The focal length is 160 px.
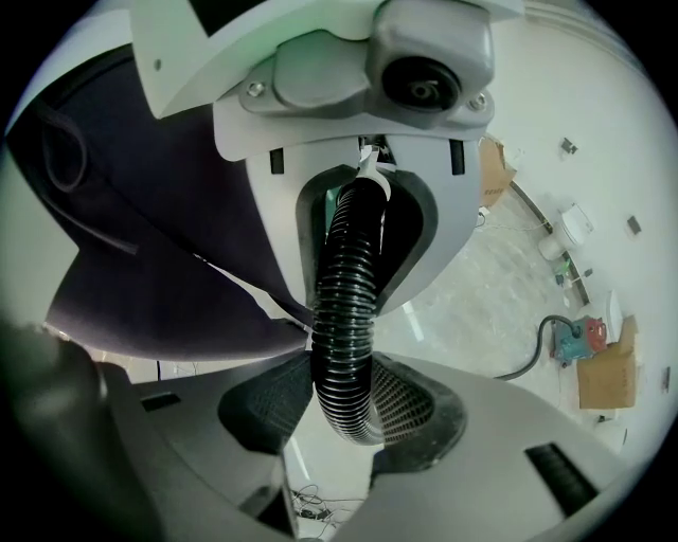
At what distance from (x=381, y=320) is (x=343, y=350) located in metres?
0.834

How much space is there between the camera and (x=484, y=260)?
0.987 metres

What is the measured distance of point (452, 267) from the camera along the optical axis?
97.1 cm

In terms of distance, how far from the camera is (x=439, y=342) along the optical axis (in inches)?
30.14

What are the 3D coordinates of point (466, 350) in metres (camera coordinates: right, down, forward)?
(0.722, 0.457, 0.726)

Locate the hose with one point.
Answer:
(348, 276)

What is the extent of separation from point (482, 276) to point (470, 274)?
0.110 m

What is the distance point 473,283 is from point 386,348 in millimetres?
754

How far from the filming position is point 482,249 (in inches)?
40.85

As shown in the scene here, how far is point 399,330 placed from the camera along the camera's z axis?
809 mm

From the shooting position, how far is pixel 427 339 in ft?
2.552

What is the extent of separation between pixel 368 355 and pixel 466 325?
106.7 cm

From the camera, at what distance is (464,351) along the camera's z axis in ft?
2.377

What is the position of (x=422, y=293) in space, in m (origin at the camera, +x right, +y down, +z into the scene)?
(0.486, 0.133, 0.898)

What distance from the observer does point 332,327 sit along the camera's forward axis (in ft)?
0.251
